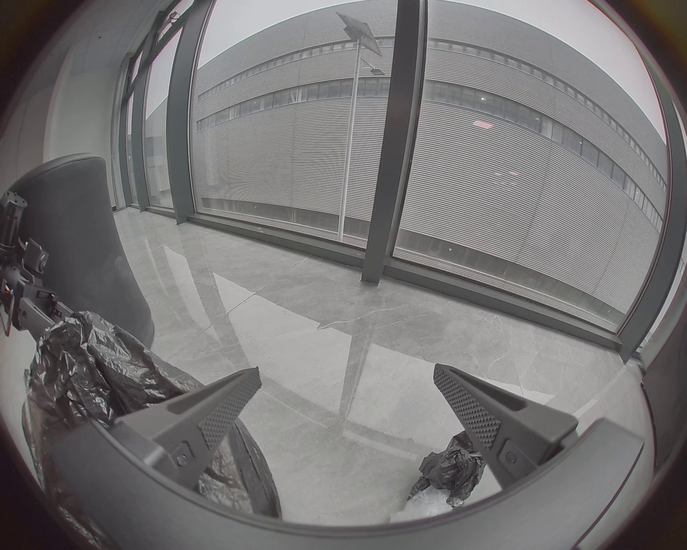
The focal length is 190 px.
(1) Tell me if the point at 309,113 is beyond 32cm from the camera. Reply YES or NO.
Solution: YES.
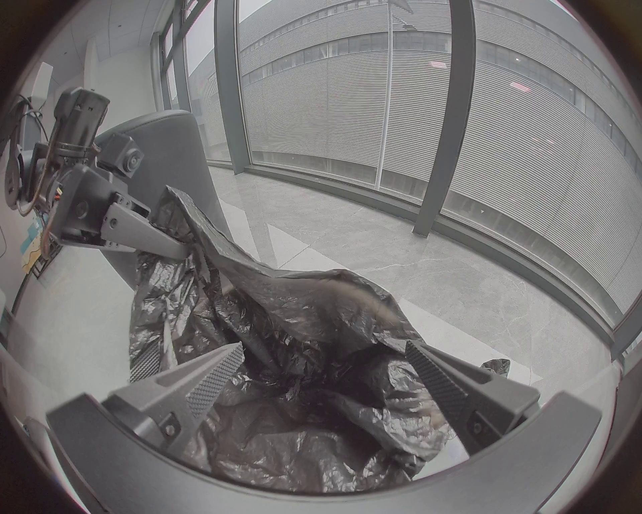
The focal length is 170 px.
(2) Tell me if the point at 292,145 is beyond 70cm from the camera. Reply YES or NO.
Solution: YES.
